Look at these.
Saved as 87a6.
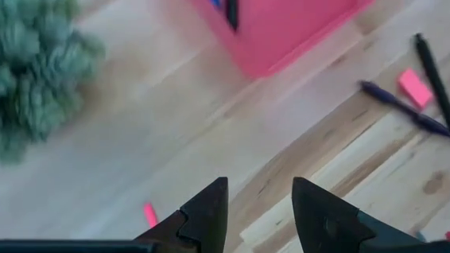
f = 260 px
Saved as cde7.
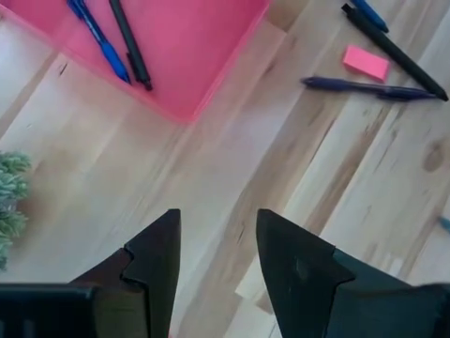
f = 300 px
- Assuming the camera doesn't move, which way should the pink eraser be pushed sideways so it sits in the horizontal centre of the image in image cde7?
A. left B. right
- A.
